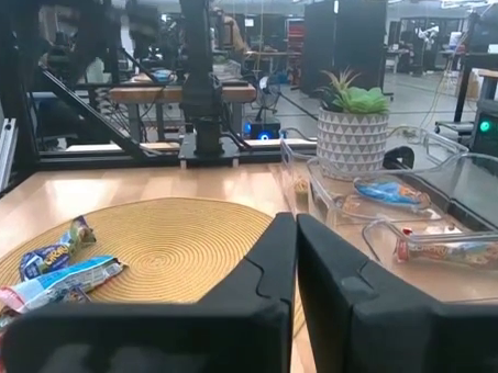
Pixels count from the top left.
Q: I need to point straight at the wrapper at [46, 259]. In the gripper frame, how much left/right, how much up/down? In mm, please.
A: 230 millimetres to the left, 153 millimetres down.
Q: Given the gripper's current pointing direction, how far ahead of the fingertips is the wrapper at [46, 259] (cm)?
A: 21.0 centimetres.
